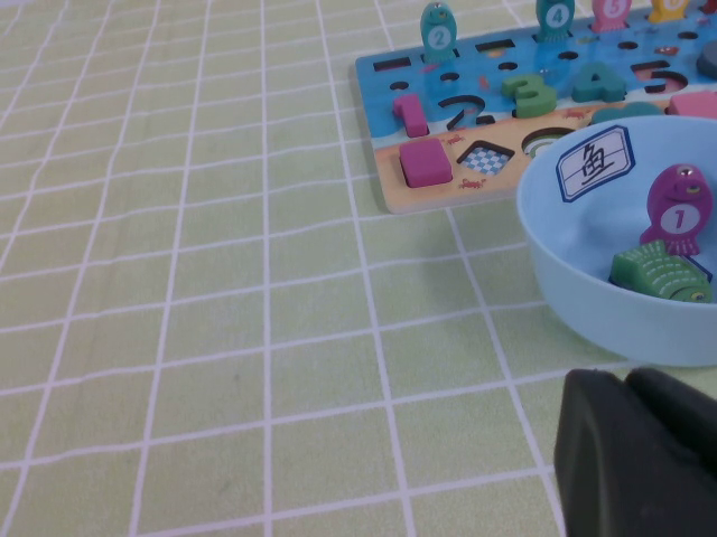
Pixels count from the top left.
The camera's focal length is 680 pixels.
**Question:** How far does the camera sit from the spot at pixel (578,298) in centimetres?
**Answer:** 28.1 cm

**Question:** How far does the camera sit from the spot at pixel (497,254) in centimetres?
**Answer:** 36.0 cm

**Question:** How far does the camera sit from the spot at pixel (292,64) in centimetres?
**Answer:** 57.8 cm

**Question:** How far does the camera sit from the spot at pixel (322,310) in centimetres?
**Answer:** 34.9 cm

**Question:** How far does the camera sit from the spot at pixel (353,222) in centimetres?
**Answer:** 40.1 cm

